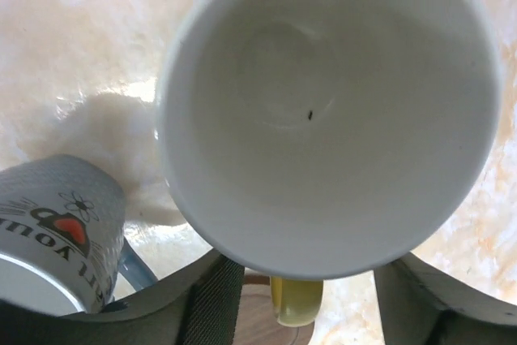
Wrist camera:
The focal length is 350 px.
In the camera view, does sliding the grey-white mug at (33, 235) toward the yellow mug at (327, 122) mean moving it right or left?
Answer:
Right
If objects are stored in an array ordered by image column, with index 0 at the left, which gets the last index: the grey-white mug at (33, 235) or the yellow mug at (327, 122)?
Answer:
The yellow mug
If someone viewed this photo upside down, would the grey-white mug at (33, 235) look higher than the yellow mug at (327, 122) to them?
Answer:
Yes
